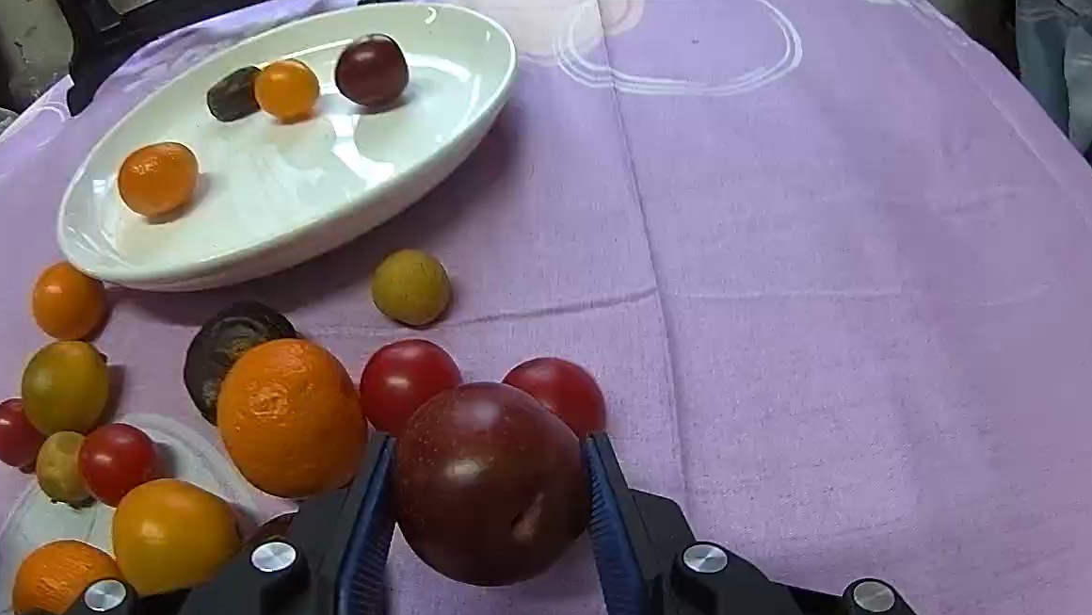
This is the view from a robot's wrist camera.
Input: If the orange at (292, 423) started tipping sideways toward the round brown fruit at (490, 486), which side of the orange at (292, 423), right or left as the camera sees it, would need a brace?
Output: right
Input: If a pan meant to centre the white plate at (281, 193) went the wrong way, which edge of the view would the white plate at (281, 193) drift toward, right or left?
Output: left
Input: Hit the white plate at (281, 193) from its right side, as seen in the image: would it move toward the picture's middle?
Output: no
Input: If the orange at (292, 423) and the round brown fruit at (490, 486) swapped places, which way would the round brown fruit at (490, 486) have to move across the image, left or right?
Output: left
